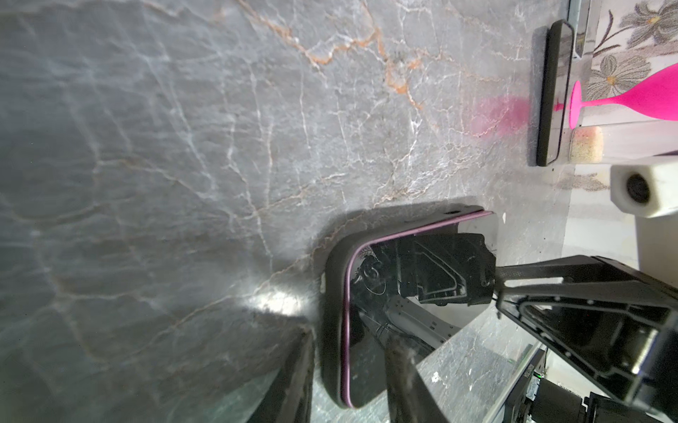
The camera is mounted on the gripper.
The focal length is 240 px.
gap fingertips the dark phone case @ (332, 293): 0.8 inches
